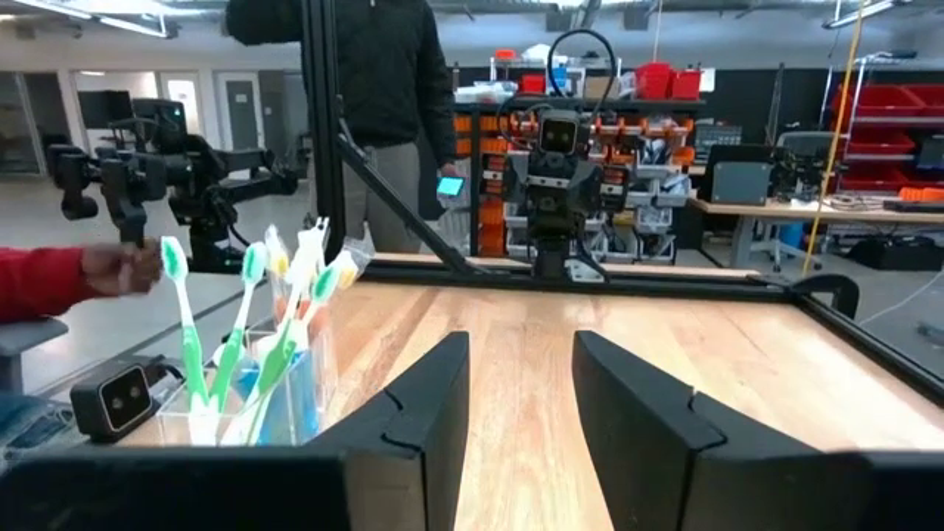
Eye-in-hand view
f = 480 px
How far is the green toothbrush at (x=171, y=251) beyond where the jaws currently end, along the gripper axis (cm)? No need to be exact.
22 centimeters.

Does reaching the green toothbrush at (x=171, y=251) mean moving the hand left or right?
Left.

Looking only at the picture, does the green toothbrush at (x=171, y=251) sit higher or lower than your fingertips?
Higher.

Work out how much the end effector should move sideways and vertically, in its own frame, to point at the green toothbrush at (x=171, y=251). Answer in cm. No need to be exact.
23 centimeters to the left, 5 centimeters down.

